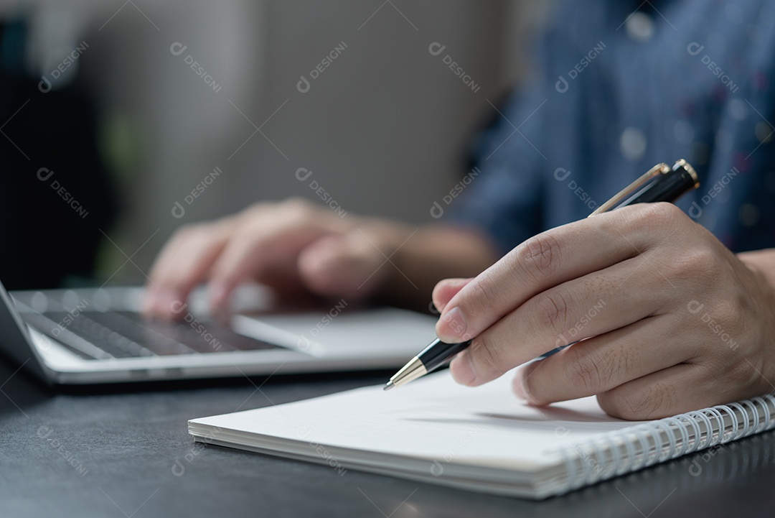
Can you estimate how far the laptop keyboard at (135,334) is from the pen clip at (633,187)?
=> 24.1 cm
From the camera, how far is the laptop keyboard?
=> 51.7 cm
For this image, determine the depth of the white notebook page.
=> 35.3 cm
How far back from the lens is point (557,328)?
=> 35.7 cm
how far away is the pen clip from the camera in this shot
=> 40.2 cm
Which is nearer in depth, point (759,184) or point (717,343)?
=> Point (717,343)
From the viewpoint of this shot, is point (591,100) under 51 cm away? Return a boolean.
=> False
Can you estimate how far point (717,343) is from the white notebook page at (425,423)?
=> 9.6 cm
